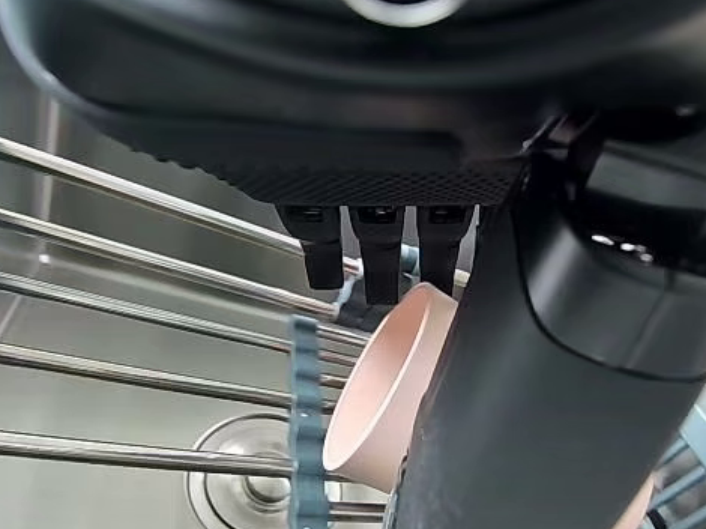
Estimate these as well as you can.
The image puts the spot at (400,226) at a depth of 151 mm.
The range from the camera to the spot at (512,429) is 68 mm.
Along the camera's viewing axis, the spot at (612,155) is 52 mm out.
